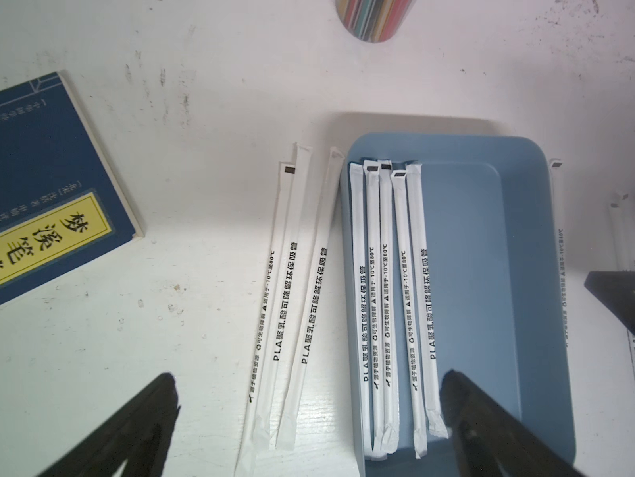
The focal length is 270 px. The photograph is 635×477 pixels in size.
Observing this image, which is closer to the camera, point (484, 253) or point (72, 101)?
point (72, 101)

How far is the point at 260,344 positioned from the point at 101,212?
0.489 ft

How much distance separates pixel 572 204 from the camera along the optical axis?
0.289 meters

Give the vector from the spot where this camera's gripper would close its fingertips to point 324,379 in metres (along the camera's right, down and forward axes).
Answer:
(0.006, 0.062, 0.131)

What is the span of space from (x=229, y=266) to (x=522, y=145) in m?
0.271

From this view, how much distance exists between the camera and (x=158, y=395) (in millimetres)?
80

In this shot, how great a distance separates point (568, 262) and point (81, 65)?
0.479 metres

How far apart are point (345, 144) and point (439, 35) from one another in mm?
153

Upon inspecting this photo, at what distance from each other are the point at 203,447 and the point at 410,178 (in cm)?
26.8

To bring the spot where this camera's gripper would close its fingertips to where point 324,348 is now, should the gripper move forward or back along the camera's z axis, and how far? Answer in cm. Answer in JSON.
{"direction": "forward", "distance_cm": 13.3}

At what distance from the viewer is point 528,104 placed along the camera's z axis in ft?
0.939

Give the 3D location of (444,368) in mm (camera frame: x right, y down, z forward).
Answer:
(116, 111, 245)

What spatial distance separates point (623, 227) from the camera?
30.0 cm

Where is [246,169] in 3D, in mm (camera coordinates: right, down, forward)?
(-60, -54, 224)

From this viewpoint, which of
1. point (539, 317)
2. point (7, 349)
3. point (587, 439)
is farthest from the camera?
point (587, 439)

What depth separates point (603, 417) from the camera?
10.96 inches

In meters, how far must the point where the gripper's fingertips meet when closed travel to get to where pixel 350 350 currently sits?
0.138

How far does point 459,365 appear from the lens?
248mm

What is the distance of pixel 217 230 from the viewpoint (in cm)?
21.6

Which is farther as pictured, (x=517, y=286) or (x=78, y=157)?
(x=517, y=286)

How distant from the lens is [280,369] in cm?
21.9

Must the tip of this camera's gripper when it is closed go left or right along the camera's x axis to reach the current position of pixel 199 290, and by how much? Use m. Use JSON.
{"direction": "left", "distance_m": 0.093}

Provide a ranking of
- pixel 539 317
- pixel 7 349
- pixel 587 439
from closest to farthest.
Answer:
pixel 7 349 < pixel 539 317 < pixel 587 439

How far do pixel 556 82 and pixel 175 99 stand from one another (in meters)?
0.395

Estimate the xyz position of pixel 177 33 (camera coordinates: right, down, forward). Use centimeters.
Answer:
(-11.7, -16.0, 22.0)

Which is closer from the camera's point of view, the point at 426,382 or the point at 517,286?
the point at 426,382

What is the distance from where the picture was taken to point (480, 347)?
0.254m
